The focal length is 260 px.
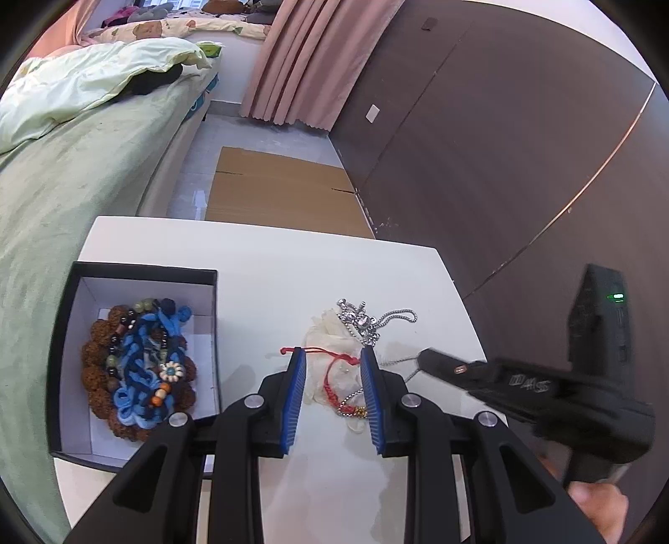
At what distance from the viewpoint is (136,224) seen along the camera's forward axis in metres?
0.19

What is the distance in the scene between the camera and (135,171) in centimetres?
28.2

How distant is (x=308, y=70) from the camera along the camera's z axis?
1.07m

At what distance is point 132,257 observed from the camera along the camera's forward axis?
0.18 metres

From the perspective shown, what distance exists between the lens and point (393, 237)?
3.303ft

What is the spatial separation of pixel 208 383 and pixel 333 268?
167 millimetres

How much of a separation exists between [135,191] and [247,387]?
0.37 meters

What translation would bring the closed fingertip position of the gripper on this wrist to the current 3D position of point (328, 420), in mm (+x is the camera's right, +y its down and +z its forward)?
(-4, 68, 48)

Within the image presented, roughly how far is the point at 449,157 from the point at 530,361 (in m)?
0.67

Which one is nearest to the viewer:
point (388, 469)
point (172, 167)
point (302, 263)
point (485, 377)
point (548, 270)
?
point (485, 377)

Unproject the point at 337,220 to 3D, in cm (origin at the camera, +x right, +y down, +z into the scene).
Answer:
(1.3, -28.1, 107.1)

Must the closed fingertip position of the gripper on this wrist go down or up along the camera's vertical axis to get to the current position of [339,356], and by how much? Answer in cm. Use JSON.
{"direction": "down", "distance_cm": 2.0}

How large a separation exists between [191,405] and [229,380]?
3.7 cm

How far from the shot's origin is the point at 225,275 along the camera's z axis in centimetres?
21.1

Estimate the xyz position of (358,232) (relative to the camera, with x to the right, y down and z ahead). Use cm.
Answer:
(10.1, -23.2, 108.2)

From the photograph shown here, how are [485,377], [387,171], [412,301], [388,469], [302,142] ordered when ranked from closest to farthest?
1. [485,377]
2. [388,469]
3. [412,301]
4. [387,171]
5. [302,142]

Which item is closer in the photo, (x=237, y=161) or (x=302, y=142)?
(x=237, y=161)

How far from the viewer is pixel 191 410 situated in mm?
138

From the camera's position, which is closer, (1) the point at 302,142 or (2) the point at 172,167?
(2) the point at 172,167

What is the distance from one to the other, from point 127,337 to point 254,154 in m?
1.26

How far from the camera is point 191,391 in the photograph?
0.14 meters

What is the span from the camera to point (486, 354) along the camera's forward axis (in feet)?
2.00

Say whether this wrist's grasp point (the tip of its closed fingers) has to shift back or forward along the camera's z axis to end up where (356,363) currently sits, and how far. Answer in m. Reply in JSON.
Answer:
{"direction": "forward", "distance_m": 0.072}

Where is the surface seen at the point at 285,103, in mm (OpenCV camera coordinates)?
(-288, -1081, 1218)

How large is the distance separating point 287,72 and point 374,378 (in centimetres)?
157.8

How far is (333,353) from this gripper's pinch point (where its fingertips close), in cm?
7.1

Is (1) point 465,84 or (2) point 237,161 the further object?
(2) point 237,161
